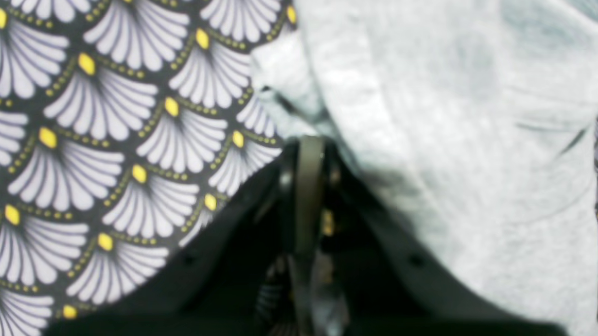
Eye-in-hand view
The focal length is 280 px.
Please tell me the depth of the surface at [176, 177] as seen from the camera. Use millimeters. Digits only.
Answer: 107
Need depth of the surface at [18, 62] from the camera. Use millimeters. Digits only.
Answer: 87
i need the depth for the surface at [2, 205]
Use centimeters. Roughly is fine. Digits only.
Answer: 9
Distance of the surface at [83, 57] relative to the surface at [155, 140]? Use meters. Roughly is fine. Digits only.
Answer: 0.03
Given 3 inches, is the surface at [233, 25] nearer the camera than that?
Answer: No.
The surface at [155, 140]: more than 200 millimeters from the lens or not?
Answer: No.
